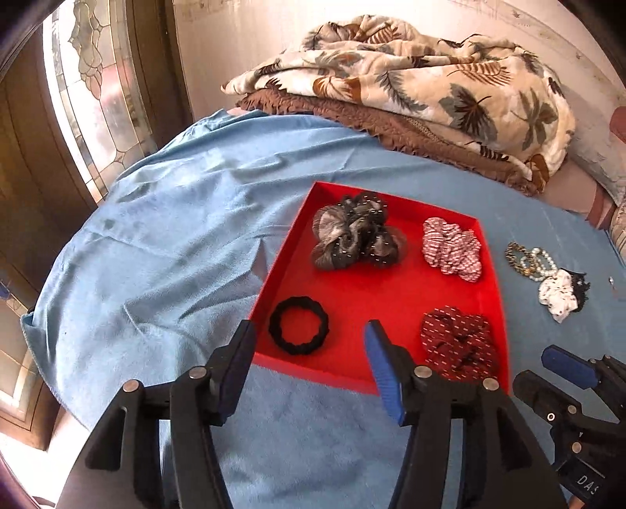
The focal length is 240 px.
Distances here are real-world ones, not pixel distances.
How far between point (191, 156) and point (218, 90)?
649mm

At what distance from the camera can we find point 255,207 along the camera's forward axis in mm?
323

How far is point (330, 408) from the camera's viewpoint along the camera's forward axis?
16.6cm

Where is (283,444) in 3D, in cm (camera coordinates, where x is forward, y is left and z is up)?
(14.5, 2.1, -13.9)

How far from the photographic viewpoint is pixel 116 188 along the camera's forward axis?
40.3 centimetres

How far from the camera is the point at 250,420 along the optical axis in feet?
0.51

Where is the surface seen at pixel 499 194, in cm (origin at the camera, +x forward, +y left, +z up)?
(38.1, -40.1, 14.5)

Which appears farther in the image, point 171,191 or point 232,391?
point 171,191

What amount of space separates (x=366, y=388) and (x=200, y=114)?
3.983ft

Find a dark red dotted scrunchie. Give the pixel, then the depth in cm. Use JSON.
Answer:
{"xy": [458, 349], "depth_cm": 16.4}

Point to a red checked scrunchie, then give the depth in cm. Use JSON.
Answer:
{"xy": [452, 249], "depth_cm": 24.0}

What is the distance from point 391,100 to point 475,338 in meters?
0.46

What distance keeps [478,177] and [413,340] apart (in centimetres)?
44.0

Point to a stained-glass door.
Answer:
[90, 90]

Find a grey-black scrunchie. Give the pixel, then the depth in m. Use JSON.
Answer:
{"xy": [354, 235], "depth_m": 0.224}

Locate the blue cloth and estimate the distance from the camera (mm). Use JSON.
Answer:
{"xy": [157, 243], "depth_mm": 286}

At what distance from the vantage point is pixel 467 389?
6.4cm

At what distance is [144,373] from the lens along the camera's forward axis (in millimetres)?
173

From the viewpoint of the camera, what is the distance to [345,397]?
0.565ft

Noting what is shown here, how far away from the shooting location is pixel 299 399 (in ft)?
0.56

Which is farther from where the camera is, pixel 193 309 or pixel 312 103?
pixel 312 103

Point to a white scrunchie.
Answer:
(560, 294)

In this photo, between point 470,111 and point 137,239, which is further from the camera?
point 470,111
